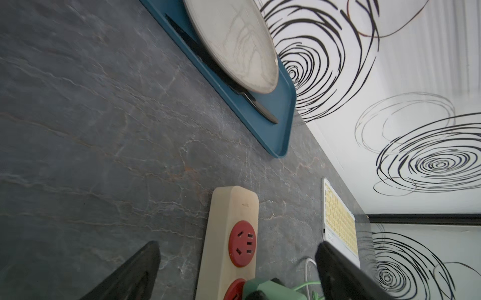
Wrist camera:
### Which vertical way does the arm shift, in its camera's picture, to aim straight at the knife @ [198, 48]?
Up.

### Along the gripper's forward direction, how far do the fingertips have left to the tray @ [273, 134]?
21.9 cm.

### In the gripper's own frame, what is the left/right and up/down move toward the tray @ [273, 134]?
6.1 cm right, 2.2 cm down.

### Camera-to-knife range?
20.7 cm.

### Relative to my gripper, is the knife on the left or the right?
Left.

